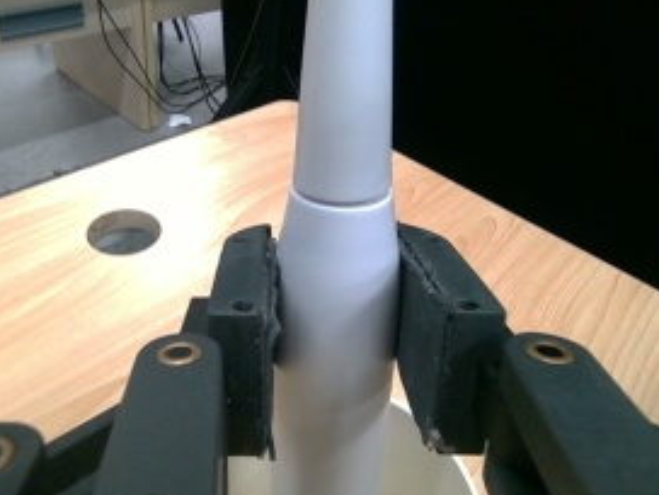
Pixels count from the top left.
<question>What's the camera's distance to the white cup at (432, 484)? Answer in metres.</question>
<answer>around 0.170m</answer>
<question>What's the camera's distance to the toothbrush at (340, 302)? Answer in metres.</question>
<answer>around 0.091m</answer>
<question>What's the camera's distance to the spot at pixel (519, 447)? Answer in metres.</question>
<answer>around 0.071m</answer>
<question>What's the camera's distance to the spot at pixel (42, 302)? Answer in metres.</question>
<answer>around 0.289m</answer>
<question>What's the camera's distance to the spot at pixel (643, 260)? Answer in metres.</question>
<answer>around 0.774m</answer>
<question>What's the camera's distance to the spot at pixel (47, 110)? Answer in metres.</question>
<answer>around 1.573m</answer>
